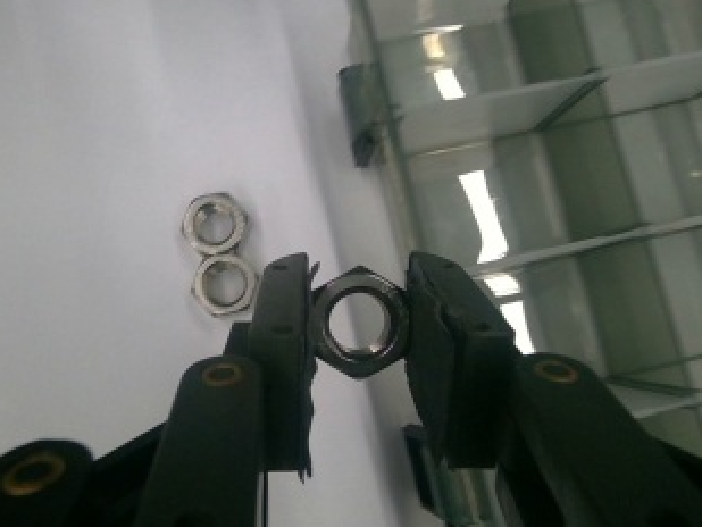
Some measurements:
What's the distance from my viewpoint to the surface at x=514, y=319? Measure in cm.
18.4 centimetres
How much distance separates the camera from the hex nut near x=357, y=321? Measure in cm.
18.0 centimetres
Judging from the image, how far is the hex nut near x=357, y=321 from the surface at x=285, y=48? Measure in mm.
108 millimetres
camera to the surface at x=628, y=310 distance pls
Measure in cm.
17.0 centimetres
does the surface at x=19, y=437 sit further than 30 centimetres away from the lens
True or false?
false
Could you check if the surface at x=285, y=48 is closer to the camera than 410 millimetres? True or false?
true
